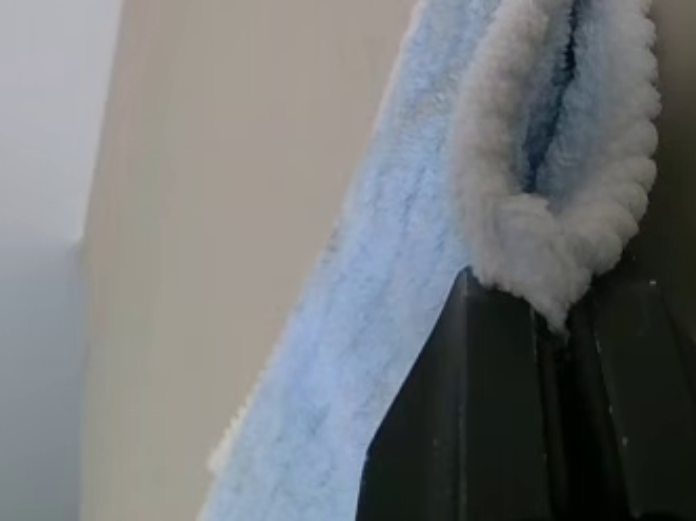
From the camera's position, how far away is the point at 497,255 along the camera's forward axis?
7.7 centimetres

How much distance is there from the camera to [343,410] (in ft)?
0.466

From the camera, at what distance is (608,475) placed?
62 millimetres

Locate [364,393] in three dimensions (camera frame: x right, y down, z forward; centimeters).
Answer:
(0.3, 2.1, 13.5)

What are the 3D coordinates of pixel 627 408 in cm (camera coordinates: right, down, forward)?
(2.2, 1.2, 6.4)

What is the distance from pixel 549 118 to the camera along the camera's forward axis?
0.094m

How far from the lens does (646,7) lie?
0.302 feet

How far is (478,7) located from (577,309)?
5.9 cm

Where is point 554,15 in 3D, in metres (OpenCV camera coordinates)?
(0.025, -0.029, 0.096)

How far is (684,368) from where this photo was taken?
0.218 ft

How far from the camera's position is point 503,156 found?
8.8cm

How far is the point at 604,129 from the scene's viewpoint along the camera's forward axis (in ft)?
0.290

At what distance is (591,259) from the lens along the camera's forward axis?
0.076 meters
